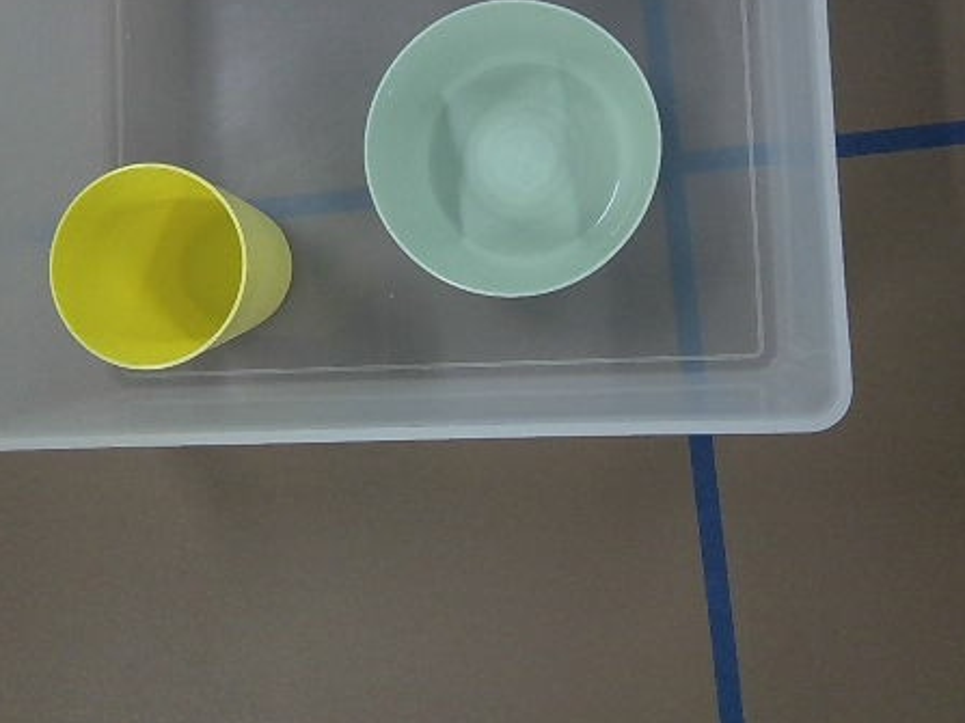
Prompt: Say someone nudges the small yellow plastic tumbler cup at x=169, y=266 straight toward the middle of the picture. Would it slide left or right?
Response: Right

Prompt: With sorted(objs, key=lambda o: -o.x), would the small yellow plastic tumbler cup at x=169, y=266 appear before or after a detection at the image's centre column?
Response: After

